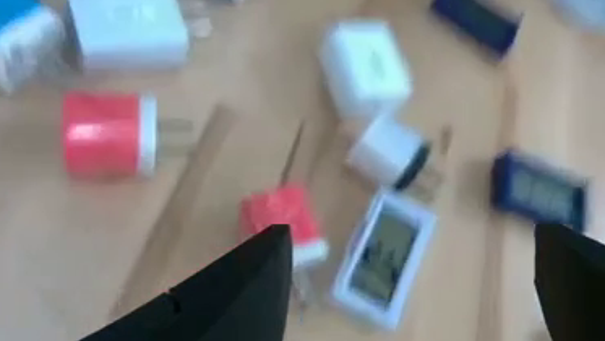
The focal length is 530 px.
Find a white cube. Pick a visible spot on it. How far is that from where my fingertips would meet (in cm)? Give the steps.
Where the fingertips would meet: at (426, 253), depth ~ 10.9 cm
White cube: at (362, 57), depth ~ 28.3 cm
Ahead = object depth - fingertip depth = 28.3 - 10.9 = 17.4 cm
Right of the fingertips ~ -1.7 cm
Down from the fingertips ~ -7.5 cm
Distance = sqrt(ahead**2 + right**2 + down**2) = sqrt(17.4**2 + (-1.7)**2 + (-7.5)**2) = 19.0 cm
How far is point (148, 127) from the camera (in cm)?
21.8
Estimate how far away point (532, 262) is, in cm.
30.9
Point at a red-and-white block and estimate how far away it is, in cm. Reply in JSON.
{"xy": [278, 207], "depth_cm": 22.3}
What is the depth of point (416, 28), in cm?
35.2
